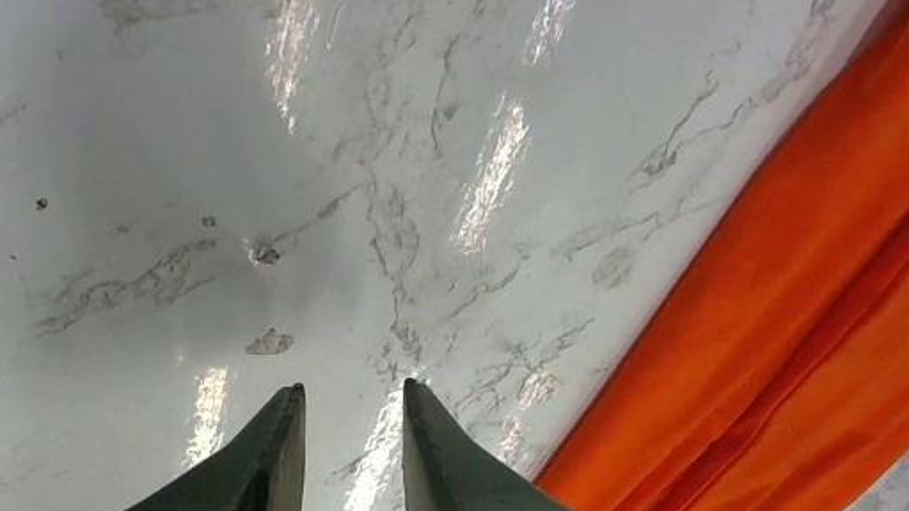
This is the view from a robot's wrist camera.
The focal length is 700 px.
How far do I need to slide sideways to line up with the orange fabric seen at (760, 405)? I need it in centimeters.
right: 14 centimeters
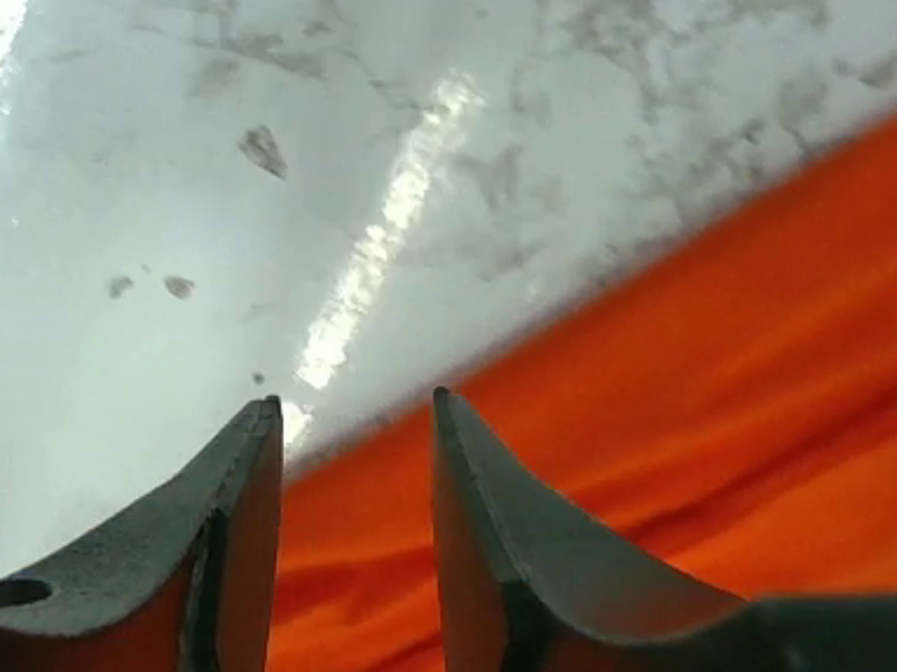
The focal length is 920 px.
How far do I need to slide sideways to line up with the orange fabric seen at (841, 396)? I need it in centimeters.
right: 11 centimeters
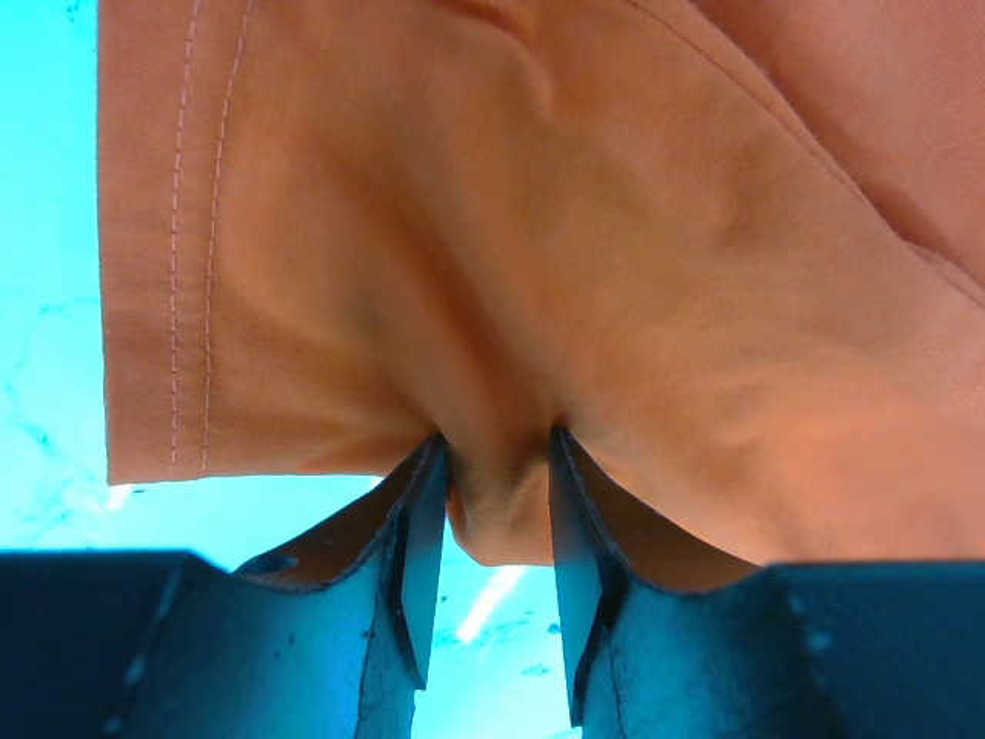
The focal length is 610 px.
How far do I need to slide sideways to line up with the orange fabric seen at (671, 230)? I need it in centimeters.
right: 4 centimeters
